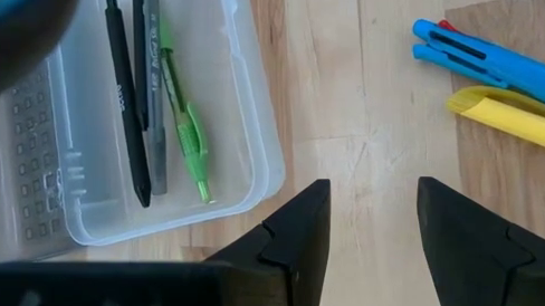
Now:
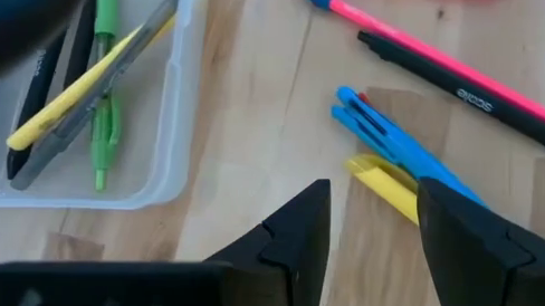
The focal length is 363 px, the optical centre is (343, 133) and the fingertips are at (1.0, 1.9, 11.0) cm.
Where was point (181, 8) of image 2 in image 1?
out of view
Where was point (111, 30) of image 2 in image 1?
[168, 45]
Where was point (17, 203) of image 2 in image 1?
[147, 231]
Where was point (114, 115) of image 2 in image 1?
[196, 126]
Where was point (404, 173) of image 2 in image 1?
[519, 95]
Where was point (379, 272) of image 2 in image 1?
[518, 210]
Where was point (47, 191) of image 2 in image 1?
[167, 214]
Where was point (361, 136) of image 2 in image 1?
[455, 68]
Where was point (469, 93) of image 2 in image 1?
out of view
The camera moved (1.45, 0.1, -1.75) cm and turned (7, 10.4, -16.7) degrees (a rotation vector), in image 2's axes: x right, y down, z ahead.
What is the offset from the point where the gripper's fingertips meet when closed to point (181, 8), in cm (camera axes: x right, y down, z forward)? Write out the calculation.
Same point in image 1: out of view, so can't triangulate
Depth ≈ 19.2 cm
Right of the camera = (x − centre x) × depth / focal length = (181 − 343) × 19.2 / 363 = -8.6 cm
Down from the camera = (y − centre y) × depth / focal length = (8 − 133) × 19.2 / 363 = -6.6 cm
Offset = (right, down, depth) − fingertips = (-8.6, -6.6, 19.2) − (1.0, 1.9, 11.0) = (-9.6, -8.5, 8.2) cm
Would the fingertips close on that exact spot? no
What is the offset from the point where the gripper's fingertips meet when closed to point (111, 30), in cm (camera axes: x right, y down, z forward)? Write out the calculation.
Same point in image 1: (168, 45)
Lens distortion: small
Corrected for the turn = (168, 45) rotated by (-7, -10.4, 16.7) degrees = (117, 24)
Disparity in x = 117 − 111 = 6 px, too small to triangulate
Depth ≈ 22.6 cm
Right of the camera ≈ -14.6 cm
Down from the camera ≈ -6.5 cm
Offset = (right, down, depth) − fingertips = (-14.6, -6.5, 22.6) − (1.0, 1.9, 11.0) = (-15.6, -8.4, 11.6) cm
Would the fingertips close on that exact spot? no
